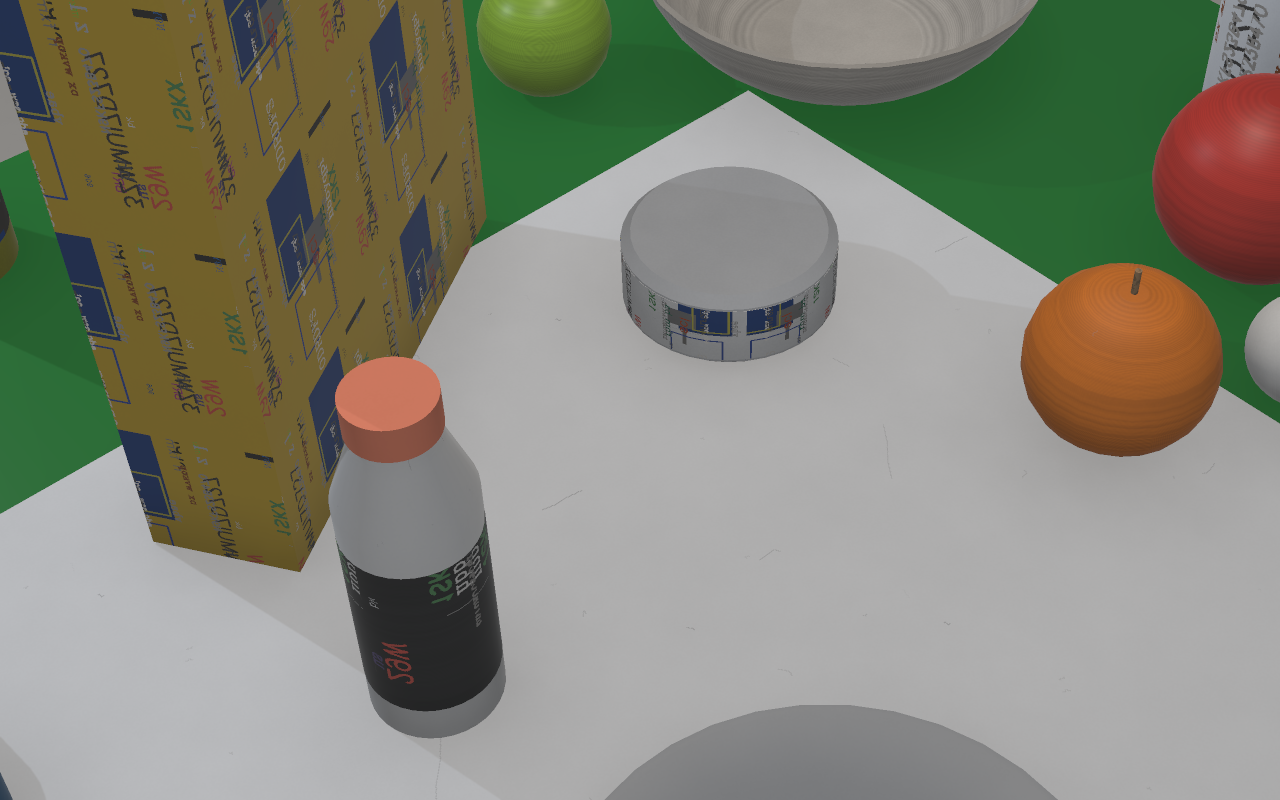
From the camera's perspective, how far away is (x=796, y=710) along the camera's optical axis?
2.013 ft

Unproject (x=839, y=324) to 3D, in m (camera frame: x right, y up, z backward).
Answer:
(0.079, 0.030, -0.763)

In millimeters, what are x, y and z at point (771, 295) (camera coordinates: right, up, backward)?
(49, 39, -727)

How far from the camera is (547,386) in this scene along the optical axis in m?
0.743

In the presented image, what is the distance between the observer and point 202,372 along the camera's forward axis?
618mm

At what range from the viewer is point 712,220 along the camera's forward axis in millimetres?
756

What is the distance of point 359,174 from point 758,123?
0.799 feet

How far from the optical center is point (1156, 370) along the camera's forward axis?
66.3 cm

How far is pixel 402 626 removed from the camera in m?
0.589

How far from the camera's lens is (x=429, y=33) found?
711mm

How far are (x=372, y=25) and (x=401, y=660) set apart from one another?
21.5 centimetres

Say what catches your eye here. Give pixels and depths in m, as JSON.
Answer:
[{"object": "can", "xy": [729, 264], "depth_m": 0.737}]

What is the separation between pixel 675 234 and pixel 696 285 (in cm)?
3.1

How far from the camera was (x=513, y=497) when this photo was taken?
2.308ft

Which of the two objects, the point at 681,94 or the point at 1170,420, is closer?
the point at 1170,420

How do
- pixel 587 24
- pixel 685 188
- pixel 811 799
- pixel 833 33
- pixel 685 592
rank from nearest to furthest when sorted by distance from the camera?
pixel 811 799
pixel 685 592
pixel 685 188
pixel 587 24
pixel 833 33

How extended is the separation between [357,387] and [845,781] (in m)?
0.195

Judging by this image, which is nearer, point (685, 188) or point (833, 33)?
point (685, 188)
